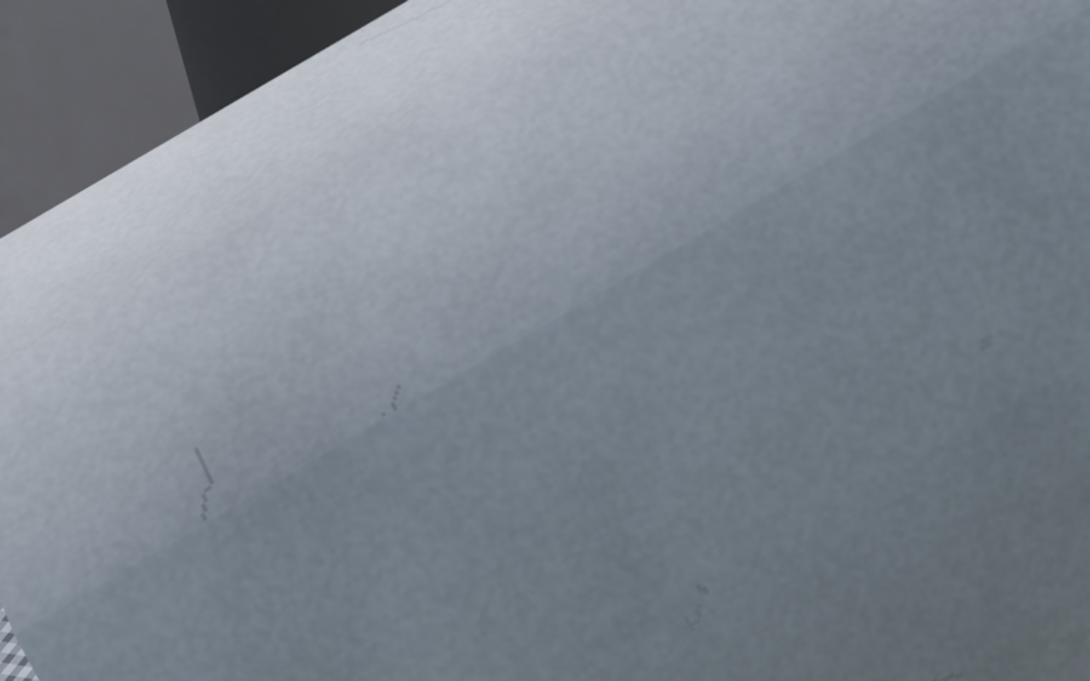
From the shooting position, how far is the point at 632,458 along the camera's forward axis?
0.199 meters

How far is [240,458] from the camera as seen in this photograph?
203 millimetres

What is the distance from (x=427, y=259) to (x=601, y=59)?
0.022 meters

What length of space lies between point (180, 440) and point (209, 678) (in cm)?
1.9

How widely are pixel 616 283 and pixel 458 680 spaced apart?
0.108 ft

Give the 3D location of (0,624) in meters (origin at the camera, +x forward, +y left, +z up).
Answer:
(1.069, 0.225, -0.117)

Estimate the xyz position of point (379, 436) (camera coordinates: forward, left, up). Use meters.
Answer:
(0.201, 0.013, -0.007)

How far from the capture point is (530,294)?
20.3 centimetres

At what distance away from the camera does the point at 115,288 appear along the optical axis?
0.216 m

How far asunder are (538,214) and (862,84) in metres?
0.028

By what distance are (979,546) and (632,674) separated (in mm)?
29

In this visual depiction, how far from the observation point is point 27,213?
3.024m

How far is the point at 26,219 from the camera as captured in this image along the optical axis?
302.6cm

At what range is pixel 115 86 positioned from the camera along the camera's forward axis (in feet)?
9.938

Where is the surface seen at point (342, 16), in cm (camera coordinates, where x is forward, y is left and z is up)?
(25.0, 2.0, 3.1)

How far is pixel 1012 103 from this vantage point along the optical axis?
201 mm

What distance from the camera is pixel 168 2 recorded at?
0.292 metres
